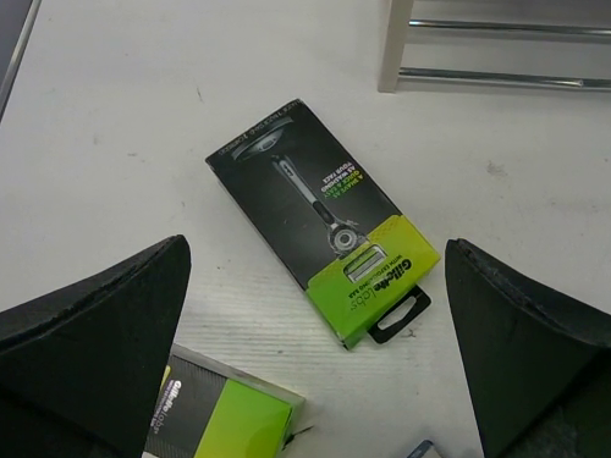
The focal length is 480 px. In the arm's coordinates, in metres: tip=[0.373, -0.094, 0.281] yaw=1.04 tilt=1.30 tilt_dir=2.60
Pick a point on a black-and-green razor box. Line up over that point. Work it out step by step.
Black-and-green razor box: pixel (221, 424)
Spot straight below the gripper: (328, 342)
Error right in the image ~ -0.060 m
Error up in the image ~ -0.057 m
Image right, in the arm's axes = (cos(yaw), sin(yaw)) = (cos(1.04), sin(1.04)) = (0.506, 0.862)
Image up, in the arm's axes = (-sin(yaw), cos(yaw)) = (-0.862, 0.506)
Move = error right * image right + error up * image up = -0.060 * (0.506, 0.862) + (-0.057) * (-0.862, 0.506) = (0.019, -0.081) m
Target = tip + move = (0.373, -0.094) + (0.019, -0.081) = (0.392, -0.175) m
Length of the move = sqrt(0.019**2 + (-0.081)**2) = 0.083 m
Already lined up (within 0.02 m)? 0.083 >= 0.02, so no
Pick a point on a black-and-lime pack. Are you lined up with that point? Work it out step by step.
Black-and-lime pack: pixel (346, 243)
Spot straight below the gripper: (328, 342)
Error right in the image ~ 0.014 m
Error up in the image ~ 0.067 m
Image right, in the arm's axes = (cos(yaw), sin(yaw)) = (cos(1.04), sin(1.04)) = (0.506, 0.862)
Image up, in the arm's axes = (-sin(yaw), cos(yaw)) = (-0.862, 0.506)
Move = error right * image right + error up * image up = 0.014 * (0.506, 0.862) + 0.067 * (-0.862, 0.506) = (-0.051, 0.046) m
Target = tip + move = (0.373, -0.094) + (-0.051, 0.046) = (0.322, -0.048) m
Length of the move = sqrt((-0.051)**2 + 0.046**2) = 0.069 m
Lined up (within 0.02 m)? 0.069 >= 0.02, so no
